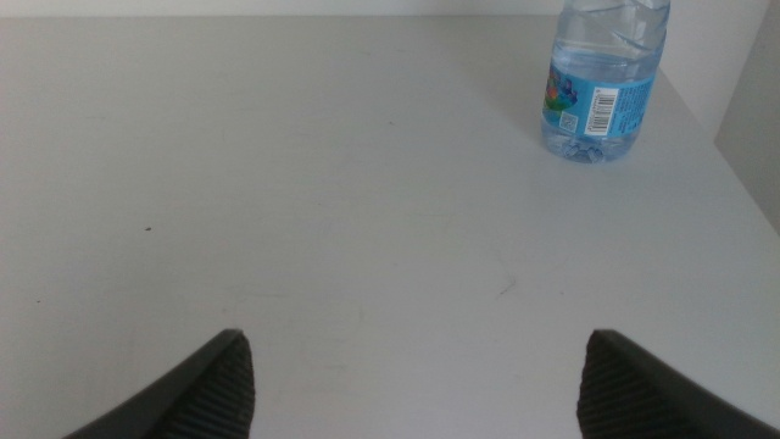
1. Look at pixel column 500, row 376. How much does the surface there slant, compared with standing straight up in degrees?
90°
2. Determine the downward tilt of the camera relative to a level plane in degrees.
41°
